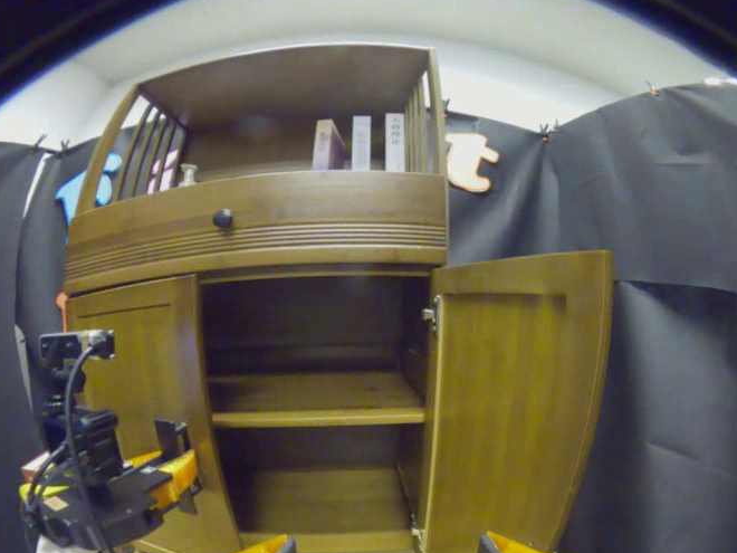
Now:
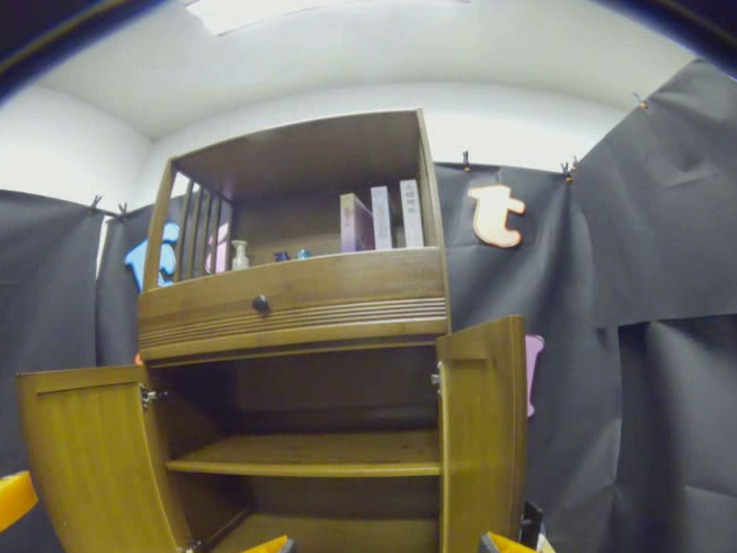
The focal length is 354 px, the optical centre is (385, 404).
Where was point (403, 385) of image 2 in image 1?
[357, 322]
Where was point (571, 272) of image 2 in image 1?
[535, 224]
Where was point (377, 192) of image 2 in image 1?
[360, 121]
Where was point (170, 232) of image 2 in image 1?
[112, 163]
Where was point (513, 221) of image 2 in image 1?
[484, 169]
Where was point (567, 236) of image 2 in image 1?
[536, 190]
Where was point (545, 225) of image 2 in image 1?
[516, 177]
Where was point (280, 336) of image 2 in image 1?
[246, 257]
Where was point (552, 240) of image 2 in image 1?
[521, 192]
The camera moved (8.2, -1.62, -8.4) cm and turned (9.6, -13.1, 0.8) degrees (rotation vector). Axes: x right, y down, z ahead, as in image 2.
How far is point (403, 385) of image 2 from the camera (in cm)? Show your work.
Match in image 1: (357, 322)
Lens distortion: too large to triangulate
Estimated depth: about 91.9 cm
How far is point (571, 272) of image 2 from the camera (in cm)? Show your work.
Match in image 1: (535, 224)
Lens distortion: too large to triangulate
Estimated depth: about 103.6 cm
